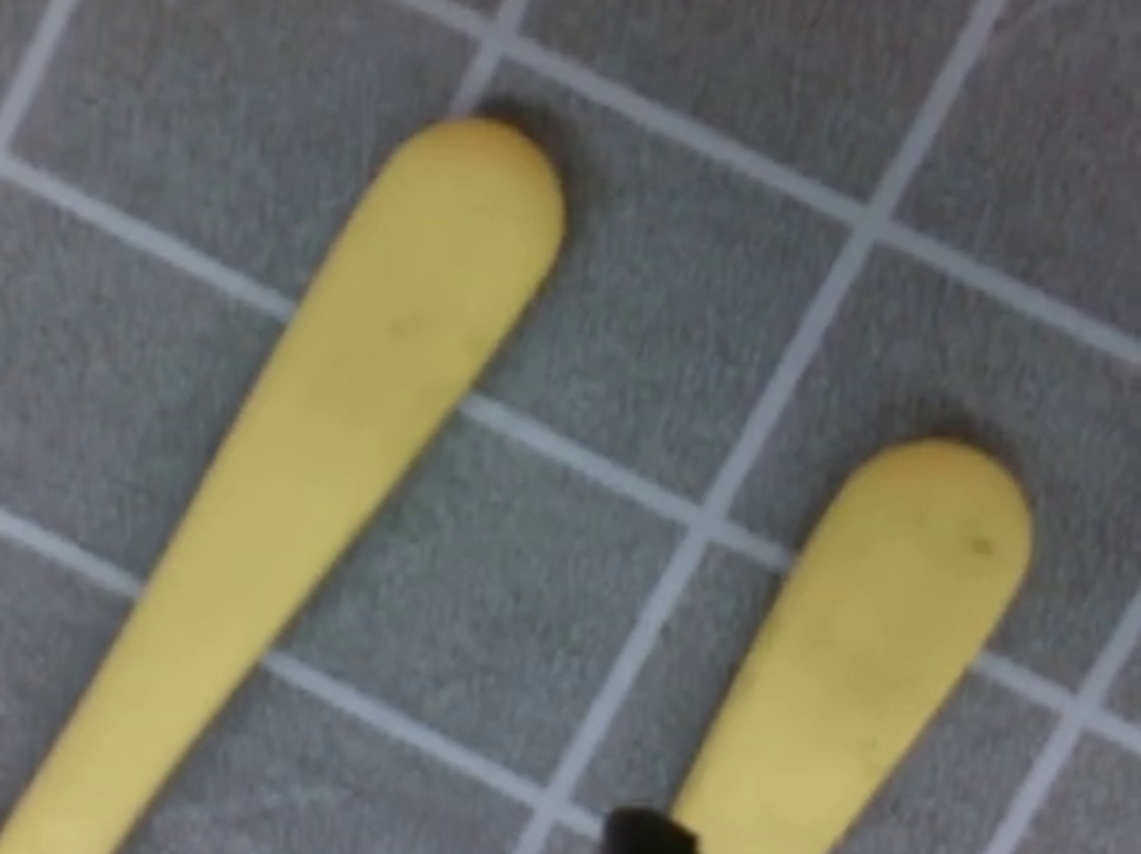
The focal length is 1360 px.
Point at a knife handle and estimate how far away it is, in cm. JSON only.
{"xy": [869, 650], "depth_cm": 14.9}
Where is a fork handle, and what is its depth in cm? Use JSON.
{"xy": [348, 421], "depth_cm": 15.1}
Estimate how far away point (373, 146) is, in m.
0.16
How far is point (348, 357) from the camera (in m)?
0.15
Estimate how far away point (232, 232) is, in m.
0.16
